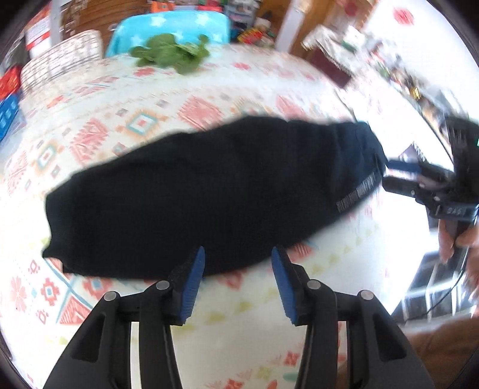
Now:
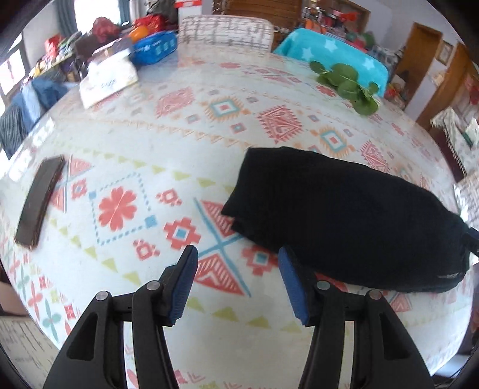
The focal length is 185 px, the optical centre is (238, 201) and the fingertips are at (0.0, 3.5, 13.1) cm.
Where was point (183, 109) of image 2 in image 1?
[21, 178]
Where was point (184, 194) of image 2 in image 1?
[39, 259]
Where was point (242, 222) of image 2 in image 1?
[65, 264]
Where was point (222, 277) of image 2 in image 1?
[82, 312]
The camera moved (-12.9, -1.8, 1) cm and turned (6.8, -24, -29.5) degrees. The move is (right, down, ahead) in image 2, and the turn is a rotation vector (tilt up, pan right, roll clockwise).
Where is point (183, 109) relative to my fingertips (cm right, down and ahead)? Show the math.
Same point in image 1: (21, 178)
Lens distortion: too large to triangulate
Depth ≈ 26.4 cm
Right of the camera ≈ -9.0 cm
Down from the camera ≈ -15.0 cm
From the fingertips = (right, down, depth) − fingertips = (-9.0, -15.0, 26.4) − (0.0, 3.5, 13.1) = (-9.0, -18.5, 13.3) cm
Between the fingers? no
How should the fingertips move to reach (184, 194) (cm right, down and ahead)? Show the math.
Same point in image 1: (39, 259)
Lens distortion: too large to triangulate
Depth ≈ 19.1 cm
Right of the camera = (x − centre x) × depth ÷ focal length = (184 − 238) × 19.1 ÷ 185 = -5.6 cm
Down from the camera = (y − centre y) × depth ÷ focal length = (194 − 201) × 19.1 ÷ 185 = -0.7 cm
From the fingertips = (right, down, depth) − fingertips = (-5.6, -0.7, 19.1) − (0.0, 3.5, 13.1) = (-5.6, -4.2, 6.0) cm
Between the fingers? no
